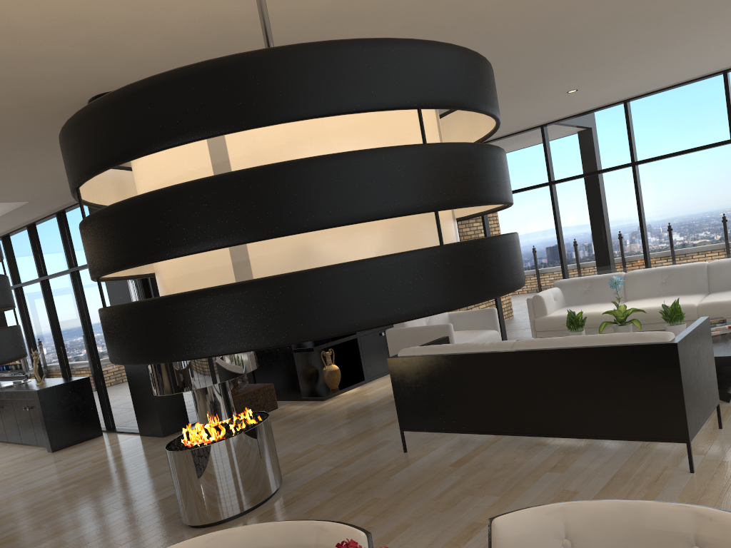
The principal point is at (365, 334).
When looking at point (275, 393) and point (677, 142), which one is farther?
point (275, 393)

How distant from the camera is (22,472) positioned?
6523 millimetres

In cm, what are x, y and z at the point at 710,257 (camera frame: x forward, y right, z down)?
(684, 375, -84)

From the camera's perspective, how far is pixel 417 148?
0.59m

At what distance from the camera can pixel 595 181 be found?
24.4 ft

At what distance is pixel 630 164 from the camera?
7.11 m

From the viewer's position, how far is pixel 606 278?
285 inches

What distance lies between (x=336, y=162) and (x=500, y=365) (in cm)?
372

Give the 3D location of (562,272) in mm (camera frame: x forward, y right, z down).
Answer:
(7863, 2454, -776)

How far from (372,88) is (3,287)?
2.99 feet

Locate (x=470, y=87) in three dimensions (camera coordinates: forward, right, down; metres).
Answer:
(0.65, 0.11, -0.25)

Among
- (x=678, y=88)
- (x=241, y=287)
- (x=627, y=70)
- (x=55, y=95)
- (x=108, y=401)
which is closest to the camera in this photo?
(x=241, y=287)

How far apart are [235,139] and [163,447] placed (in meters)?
6.29

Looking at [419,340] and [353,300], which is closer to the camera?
[353,300]

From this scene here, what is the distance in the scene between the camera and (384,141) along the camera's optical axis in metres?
0.66

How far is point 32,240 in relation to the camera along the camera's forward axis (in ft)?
26.6

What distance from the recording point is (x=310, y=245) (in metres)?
0.64

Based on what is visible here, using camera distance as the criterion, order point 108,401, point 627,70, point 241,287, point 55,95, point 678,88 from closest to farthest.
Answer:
1. point 241,287
2. point 55,95
3. point 627,70
4. point 678,88
5. point 108,401

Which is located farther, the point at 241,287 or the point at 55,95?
the point at 55,95

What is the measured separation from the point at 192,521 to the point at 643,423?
2.82m

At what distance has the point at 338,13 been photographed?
125 inches

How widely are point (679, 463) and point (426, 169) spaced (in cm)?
368

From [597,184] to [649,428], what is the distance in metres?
4.59
